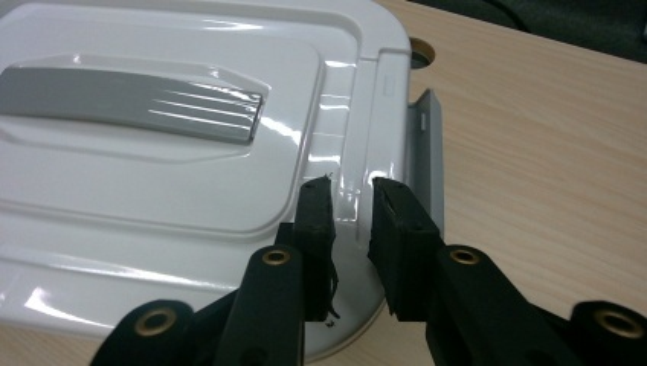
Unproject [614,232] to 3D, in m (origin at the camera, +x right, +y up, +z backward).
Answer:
(0.211, -0.035, -0.238)

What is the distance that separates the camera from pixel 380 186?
10.8 cm

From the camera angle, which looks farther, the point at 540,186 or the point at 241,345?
the point at 540,186

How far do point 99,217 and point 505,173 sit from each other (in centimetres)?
28.2

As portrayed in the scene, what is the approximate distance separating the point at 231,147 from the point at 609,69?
1.222ft

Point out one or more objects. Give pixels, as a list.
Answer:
- grey handle bar (130,95)
- grey side latch (426,145)

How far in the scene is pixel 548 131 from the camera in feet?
0.946

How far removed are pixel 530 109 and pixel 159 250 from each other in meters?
0.321

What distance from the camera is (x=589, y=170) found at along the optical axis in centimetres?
26.8

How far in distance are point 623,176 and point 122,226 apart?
1.168ft

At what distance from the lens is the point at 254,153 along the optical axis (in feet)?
0.602

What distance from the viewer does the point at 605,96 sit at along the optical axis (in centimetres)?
30.6

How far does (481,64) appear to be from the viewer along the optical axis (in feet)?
1.091

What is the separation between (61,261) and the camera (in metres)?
0.143

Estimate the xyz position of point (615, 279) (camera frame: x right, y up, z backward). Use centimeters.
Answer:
(20.1, -6.6, -22.6)

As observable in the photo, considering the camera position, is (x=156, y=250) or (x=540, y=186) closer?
(x=156, y=250)

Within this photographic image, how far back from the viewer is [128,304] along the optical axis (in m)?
0.127
